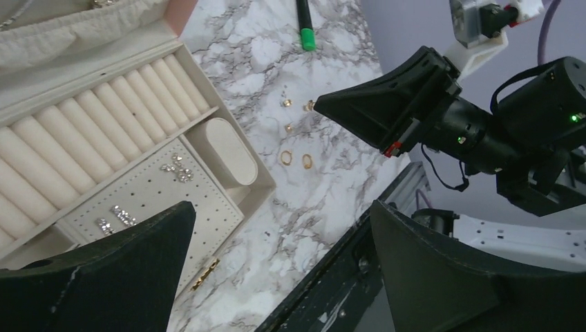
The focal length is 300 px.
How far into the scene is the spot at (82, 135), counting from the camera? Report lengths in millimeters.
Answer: 212 mm.
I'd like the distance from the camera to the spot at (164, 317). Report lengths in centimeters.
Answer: 11.4 cm.
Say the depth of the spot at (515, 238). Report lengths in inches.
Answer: 17.8 in.
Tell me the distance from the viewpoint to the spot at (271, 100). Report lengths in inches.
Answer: 17.7 in.
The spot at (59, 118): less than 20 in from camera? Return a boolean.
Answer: True
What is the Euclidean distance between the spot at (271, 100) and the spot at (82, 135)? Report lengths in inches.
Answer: 10.8 in.
